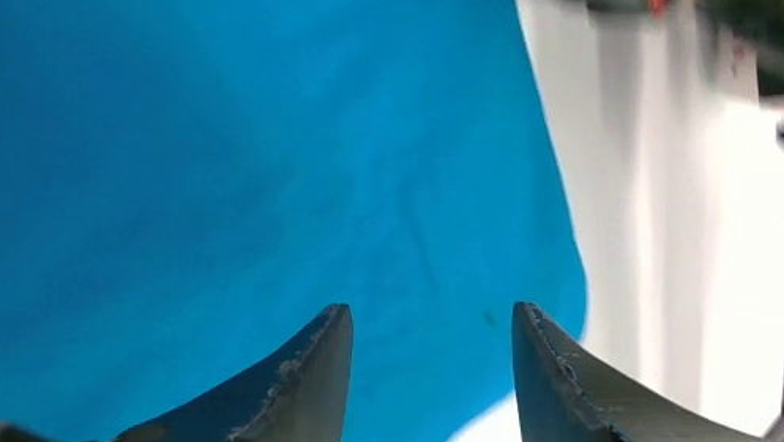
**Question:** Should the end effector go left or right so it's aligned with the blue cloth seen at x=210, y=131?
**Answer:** left

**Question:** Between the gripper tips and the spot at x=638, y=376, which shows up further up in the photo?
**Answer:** the gripper tips

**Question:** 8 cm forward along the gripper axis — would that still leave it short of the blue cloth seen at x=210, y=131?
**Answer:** no

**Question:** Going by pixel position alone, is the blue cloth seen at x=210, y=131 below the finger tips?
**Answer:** no

